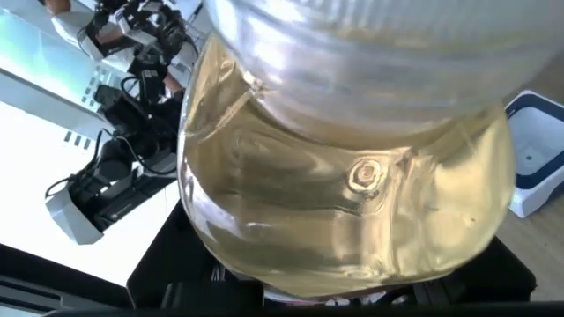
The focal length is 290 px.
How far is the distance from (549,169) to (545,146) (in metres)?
0.028

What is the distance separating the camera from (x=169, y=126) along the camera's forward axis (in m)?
0.540

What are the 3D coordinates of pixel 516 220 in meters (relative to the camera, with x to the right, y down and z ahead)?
(0.284, 0.077, 0.345)

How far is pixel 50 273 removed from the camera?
0.841 feet

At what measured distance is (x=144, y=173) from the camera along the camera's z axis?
21.93 inches

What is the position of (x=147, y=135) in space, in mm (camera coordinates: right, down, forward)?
(-247, -40, 527)

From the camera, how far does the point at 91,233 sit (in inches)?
23.17

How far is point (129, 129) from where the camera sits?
0.516 metres

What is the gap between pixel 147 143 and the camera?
1.731 ft

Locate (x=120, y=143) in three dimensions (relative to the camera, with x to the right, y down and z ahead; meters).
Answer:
(-0.299, -0.026, 0.529)

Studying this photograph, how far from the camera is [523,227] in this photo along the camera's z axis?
338mm

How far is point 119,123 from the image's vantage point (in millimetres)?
509

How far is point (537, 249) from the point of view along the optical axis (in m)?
0.321

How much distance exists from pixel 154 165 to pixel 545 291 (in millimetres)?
583
